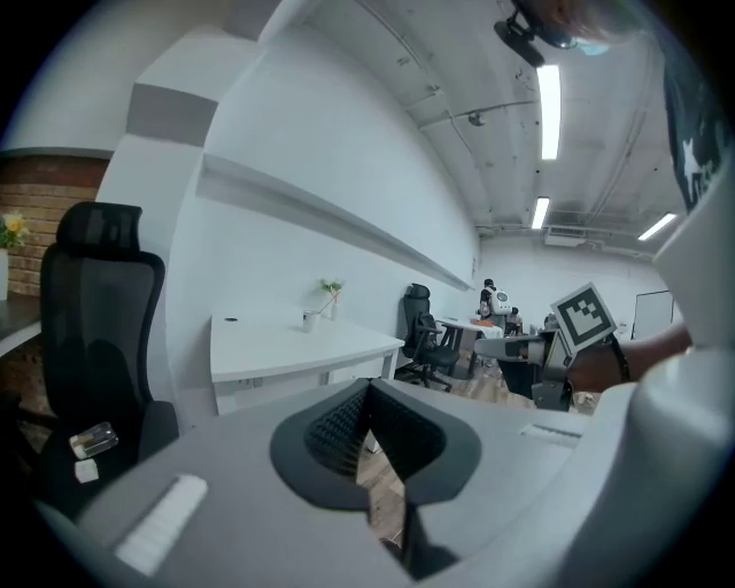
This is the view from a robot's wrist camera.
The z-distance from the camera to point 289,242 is 971mm.
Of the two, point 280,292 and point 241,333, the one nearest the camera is point 241,333.
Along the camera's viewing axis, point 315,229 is 1084mm out.
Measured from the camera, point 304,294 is 1084mm away.
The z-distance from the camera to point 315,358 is 513mm.
